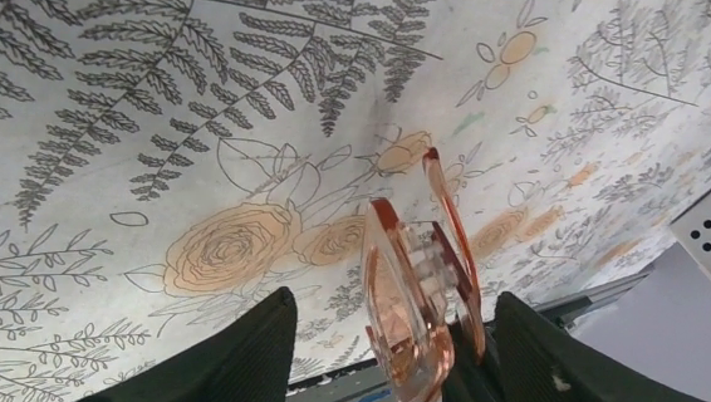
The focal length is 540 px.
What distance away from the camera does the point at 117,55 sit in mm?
95

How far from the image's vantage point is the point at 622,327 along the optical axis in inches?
29.62

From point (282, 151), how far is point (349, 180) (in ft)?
0.098

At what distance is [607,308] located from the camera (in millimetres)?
757

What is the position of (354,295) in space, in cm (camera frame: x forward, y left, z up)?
(22.7, 0.0, -4.0)

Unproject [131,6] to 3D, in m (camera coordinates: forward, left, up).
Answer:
(0.090, 0.035, 0.030)

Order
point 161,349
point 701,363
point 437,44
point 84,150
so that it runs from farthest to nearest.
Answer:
point 701,363
point 161,349
point 437,44
point 84,150

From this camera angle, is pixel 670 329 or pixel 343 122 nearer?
pixel 343 122

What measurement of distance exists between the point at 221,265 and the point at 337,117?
57mm

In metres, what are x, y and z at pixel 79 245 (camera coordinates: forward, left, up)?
(0.124, 0.060, -0.010)

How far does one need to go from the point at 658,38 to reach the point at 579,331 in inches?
27.44

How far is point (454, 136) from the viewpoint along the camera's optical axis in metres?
0.170

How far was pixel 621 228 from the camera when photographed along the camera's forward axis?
402mm

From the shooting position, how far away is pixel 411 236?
4.77 inches

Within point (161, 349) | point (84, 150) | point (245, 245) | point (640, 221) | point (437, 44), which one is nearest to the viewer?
point (84, 150)

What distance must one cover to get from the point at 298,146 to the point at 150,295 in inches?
2.36

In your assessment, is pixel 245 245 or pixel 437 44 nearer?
pixel 437 44

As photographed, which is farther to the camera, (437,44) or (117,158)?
(437,44)

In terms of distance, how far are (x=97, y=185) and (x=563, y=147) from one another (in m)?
0.177

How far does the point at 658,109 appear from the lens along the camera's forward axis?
0.248m

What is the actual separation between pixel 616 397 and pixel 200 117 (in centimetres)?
9.2

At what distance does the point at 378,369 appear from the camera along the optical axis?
13.33 inches

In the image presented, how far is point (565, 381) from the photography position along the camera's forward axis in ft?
0.268
